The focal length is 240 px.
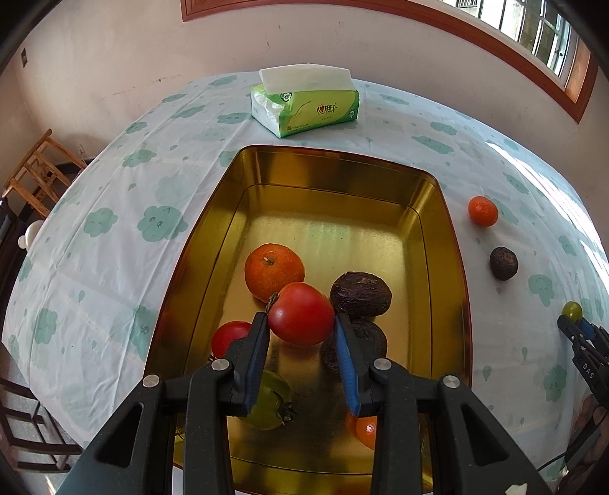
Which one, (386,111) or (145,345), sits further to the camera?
(386,111)

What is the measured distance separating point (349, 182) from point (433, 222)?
0.278 ft

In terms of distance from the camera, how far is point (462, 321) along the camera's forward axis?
0.381 ft

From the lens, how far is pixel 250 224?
204 mm

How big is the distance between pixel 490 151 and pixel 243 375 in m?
0.530

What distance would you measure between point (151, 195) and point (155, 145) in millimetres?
131

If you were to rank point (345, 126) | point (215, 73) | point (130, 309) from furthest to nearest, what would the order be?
point (215, 73)
point (345, 126)
point (130, 309)

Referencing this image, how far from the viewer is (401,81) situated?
22.80 inches

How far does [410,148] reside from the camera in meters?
0.290

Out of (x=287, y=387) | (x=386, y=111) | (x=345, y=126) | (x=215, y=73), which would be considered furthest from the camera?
(x=215, y=73)

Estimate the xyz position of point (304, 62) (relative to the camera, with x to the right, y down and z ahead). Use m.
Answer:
(0.003, -0.616, 0.610)

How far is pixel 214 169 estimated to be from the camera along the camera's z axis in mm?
249

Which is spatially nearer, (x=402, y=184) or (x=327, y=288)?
(x=327, y=288)

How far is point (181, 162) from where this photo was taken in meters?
0.259

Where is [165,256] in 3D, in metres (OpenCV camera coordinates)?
(-0.123, 0.006, 0.185)

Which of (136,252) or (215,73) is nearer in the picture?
(136,252)

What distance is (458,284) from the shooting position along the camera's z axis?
0.130 m

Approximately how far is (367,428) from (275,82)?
0.342 m

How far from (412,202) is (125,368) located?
295mm

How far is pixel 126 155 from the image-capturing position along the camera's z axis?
0.929 feet

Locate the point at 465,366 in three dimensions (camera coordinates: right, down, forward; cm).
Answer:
(9.3, 6.7, 10.0)

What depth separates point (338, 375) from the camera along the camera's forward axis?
139 mm

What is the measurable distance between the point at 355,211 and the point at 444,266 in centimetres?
9.6
